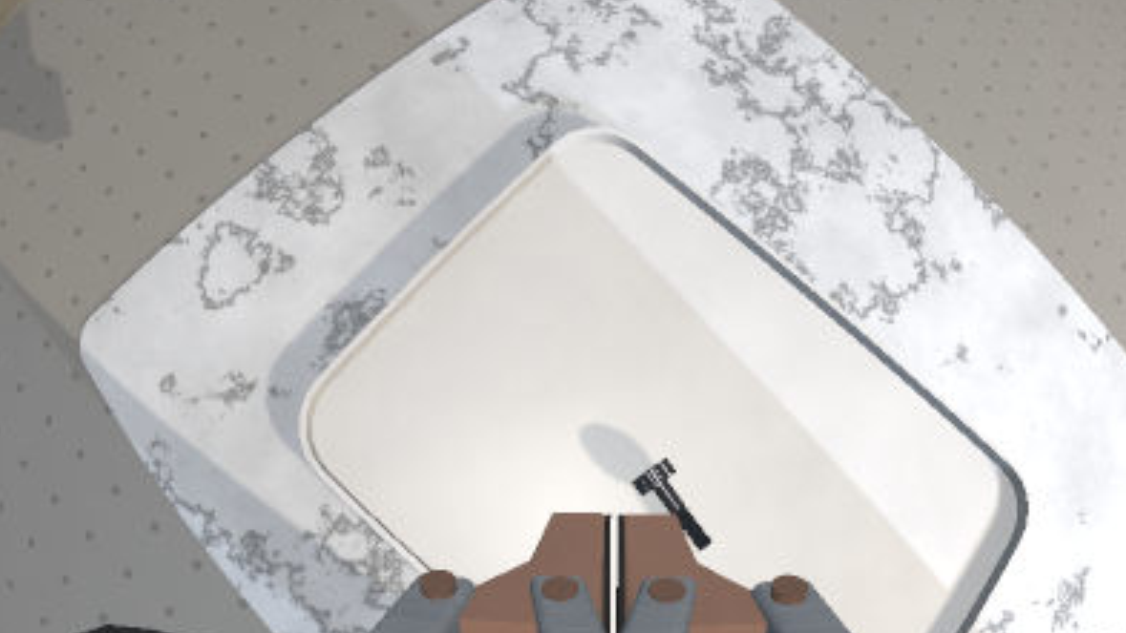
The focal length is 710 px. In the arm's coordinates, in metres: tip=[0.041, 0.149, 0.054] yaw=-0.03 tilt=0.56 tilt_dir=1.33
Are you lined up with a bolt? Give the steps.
Bolt: pixel (671, 499)
Where the gripper would land: (565, 544)
Offset right in the picture ~ 0.035 m
Offset up in the picture ~ 0.015 m
Picture right, in the arm's axes = (cos(yaw), sin(yaw)) = (cos(-0.03), sin(-0.03)) = (1.000, -0.030)
Picture up, in the arm's axes = (-sin(yaw), cos(yaw)) = (0.030, 1.000)
Move = offset right * picture right + offset up * picture up = 0.035 * (1.000, -0.030) + 0.015 * (0.030, 1.000) = (0.035, 0.014) m
Target = tip + move = (0.041, 0.149) + (0.035, 0.014) = (0.076, 0.163) m
Distance to move = sqrt(0.035**2 + 0.014**2) = 0.038 m
Lined up (within 0.02 m)? 0.038 >= 0.02, so no
